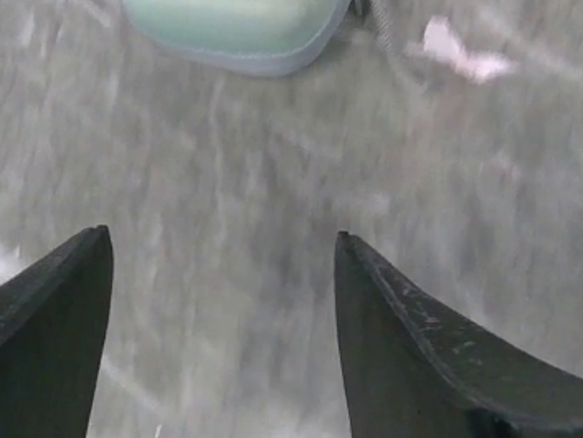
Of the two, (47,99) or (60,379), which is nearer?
(60,379)

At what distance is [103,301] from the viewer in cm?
13.9

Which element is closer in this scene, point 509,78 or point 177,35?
point 177,35

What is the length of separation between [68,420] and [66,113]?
0.568 ft

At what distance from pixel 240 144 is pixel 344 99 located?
0.04 metres

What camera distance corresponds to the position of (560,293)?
22.8 cm

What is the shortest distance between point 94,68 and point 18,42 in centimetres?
3.6

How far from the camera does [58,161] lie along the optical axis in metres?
0.26

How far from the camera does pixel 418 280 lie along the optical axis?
236 mm

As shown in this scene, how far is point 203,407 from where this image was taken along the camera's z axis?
24.5 cm

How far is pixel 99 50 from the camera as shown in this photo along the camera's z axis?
265 millimetres

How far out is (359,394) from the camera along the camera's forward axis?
12.0 cm

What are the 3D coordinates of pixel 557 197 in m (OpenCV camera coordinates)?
(0.083, -0.007, 0.230)

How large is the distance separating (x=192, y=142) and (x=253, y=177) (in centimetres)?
2.6

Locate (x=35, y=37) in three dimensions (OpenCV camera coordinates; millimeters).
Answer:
(-101, -71, 270)

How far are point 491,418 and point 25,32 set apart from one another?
0.26 meters

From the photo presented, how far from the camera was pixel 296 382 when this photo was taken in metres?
0.24

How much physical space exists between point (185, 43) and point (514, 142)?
11.0 centimetres

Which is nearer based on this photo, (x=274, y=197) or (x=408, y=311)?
(x=408, y=311)

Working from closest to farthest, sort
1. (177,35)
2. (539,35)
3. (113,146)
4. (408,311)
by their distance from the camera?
(408,311)
(177,35)
(539,35)
(113,146)

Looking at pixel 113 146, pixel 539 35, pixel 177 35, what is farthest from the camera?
pixel 113 146

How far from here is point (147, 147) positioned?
257 millimetres

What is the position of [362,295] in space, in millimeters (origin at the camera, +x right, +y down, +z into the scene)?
(11, 12, 113)
